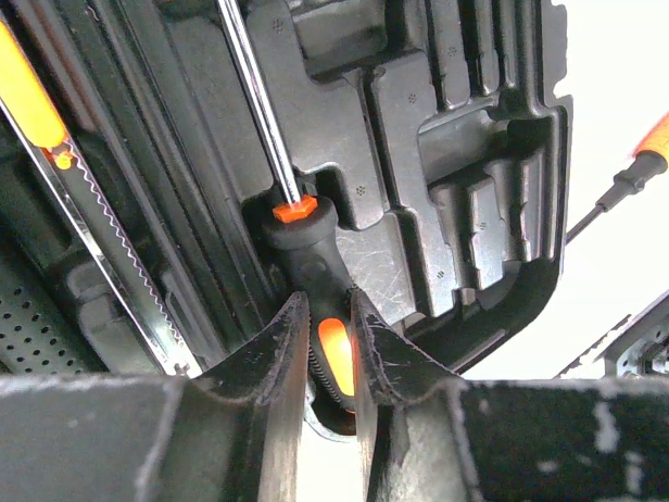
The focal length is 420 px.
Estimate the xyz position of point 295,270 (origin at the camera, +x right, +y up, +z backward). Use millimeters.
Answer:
(-13, -6, -140)

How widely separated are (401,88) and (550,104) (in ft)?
0.221

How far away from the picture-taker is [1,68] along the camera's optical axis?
0.300 ft

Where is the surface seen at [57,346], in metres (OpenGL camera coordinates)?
(-0.079, -0.027, -0.119)

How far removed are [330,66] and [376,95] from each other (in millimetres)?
19

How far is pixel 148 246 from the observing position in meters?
0.122

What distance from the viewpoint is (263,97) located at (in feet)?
0.395

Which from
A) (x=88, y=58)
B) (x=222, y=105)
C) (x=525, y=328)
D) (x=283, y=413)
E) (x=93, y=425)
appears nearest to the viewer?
(x=93, y=425)

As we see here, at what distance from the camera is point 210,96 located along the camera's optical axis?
11.6cm

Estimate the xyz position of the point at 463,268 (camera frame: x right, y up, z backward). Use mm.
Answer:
(56, -8, -184)

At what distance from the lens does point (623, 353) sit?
0.325m

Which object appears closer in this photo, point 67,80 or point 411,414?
point 411,414

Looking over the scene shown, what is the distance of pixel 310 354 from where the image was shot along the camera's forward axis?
15.2 centimetres

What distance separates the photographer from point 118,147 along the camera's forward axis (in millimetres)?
103

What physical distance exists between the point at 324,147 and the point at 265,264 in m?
0.042

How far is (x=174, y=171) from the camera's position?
4.45 inches

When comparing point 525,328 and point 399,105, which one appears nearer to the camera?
point 399,105

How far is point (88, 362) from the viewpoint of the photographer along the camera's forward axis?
0.126m

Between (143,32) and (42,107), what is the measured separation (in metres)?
0.029

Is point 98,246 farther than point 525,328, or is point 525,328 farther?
point 525,328

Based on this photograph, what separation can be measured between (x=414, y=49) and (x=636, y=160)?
0.186 metres

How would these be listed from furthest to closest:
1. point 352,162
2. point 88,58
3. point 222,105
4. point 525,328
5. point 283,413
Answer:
1. point 525,328
2. point 352,162
3. point 222,105
4. point 88,58
5. point 283,413

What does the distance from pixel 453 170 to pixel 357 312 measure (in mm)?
87
